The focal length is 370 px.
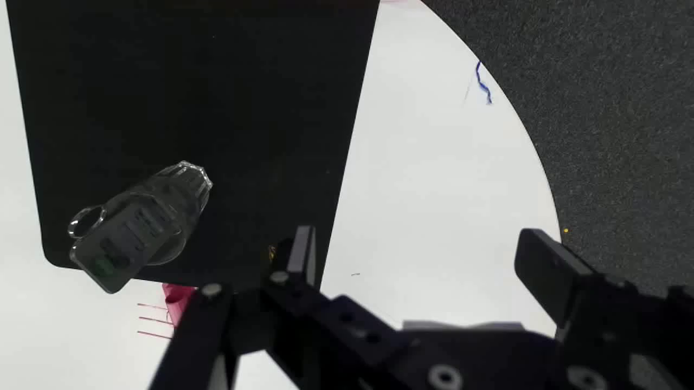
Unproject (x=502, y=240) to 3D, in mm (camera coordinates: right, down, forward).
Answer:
(220, 62, 506)

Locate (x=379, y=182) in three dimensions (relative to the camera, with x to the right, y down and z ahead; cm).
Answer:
(4.8, -1.5, 46.5)

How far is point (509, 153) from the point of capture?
0.455 meters

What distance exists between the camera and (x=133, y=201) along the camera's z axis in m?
0.333

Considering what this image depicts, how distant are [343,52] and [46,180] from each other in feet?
1.275

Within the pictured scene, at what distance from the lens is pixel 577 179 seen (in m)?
1.258

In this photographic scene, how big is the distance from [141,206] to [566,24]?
47.54 inches

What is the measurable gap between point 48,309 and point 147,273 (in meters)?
0.164

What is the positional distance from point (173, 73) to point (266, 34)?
0.365 feet

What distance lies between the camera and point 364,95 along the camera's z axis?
421 mm

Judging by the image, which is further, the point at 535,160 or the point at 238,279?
the point at 238,279

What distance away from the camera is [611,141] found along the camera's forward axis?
1205 millimetres

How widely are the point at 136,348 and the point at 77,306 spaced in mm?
105

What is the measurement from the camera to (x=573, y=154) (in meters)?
1.220

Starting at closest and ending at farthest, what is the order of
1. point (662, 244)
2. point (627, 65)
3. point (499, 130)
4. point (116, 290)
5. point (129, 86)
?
point (116, 290) < point (129, 86) < point (499, 130) < point (627, 65) < point (662, 244)

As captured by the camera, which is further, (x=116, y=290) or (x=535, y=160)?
(x=535, y=160)

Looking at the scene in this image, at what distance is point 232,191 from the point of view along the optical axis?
18.18 inches

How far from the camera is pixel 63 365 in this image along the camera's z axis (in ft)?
1.886

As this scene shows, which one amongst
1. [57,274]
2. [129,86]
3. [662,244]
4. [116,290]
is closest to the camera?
[116,290]

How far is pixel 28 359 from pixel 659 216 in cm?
178.4

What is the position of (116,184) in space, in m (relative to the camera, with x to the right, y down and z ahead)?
(-0.276, -0.012, 0.455)

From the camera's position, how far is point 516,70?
1111 millimetres

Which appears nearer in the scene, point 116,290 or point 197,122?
point 116,290
